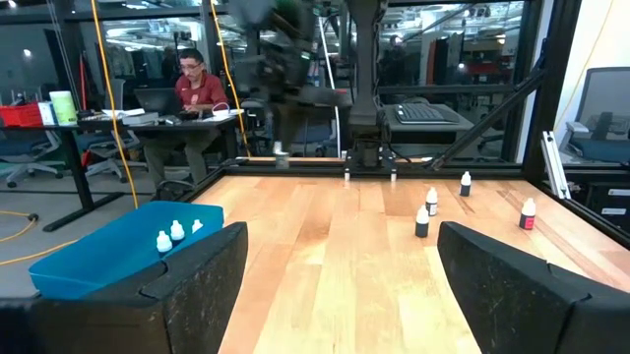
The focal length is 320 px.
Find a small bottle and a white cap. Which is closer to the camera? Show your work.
Small bottle: at (528, 212), depth ~ 49.7 cm
White cap: at (164, 245), depth ~ 41.0 cm
Comparison: 41.0 < 49.7
Closer: white cap
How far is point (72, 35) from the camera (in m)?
3.164
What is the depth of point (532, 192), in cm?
64.6
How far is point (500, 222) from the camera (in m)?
0.524
